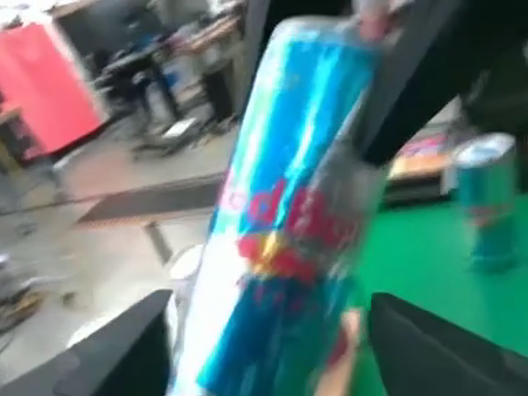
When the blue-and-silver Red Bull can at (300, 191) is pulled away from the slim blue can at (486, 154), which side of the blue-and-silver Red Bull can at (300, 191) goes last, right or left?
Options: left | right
right
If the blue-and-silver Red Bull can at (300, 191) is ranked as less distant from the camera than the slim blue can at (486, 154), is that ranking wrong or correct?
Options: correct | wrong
correct
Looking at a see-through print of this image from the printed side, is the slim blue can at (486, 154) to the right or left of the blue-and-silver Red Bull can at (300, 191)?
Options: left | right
right
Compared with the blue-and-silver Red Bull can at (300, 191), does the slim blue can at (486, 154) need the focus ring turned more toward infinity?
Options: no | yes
yes
